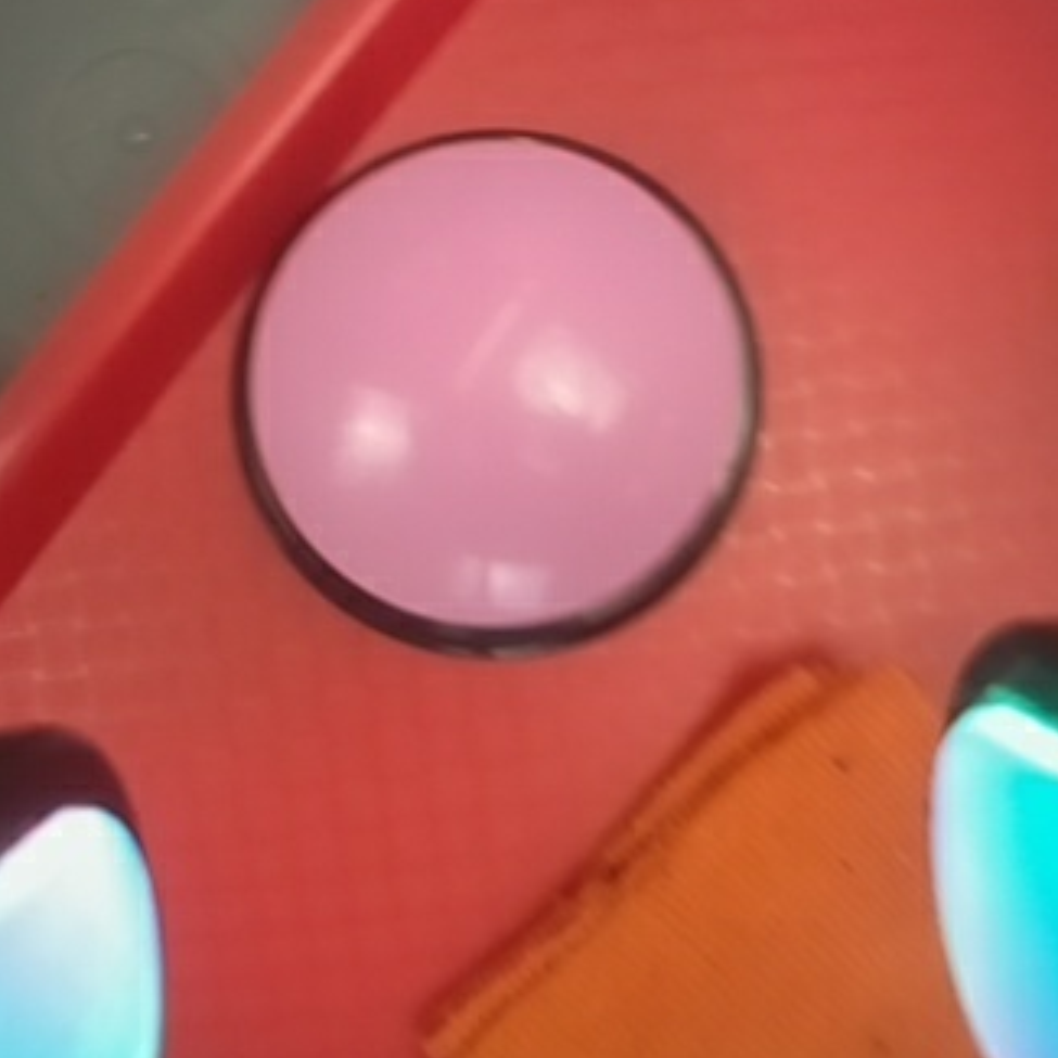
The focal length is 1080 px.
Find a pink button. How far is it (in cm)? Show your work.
Pixel: (499, 392)
Endpoints: (296, 234), (696, 553)
Span in pixels = sqrt((696 - 296)^2 + (553 - 234)^2) = 512 px
Real span ≈ 7.2 cm
Distance from the camera = focal length * real span / span in pixels = 1080 * 7.2 / 512 = 15.2 cm
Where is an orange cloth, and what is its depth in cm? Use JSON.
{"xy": [773, 984], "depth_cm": 17.0}
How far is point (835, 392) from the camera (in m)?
0.18
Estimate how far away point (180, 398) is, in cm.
18.1
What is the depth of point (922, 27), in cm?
18.9
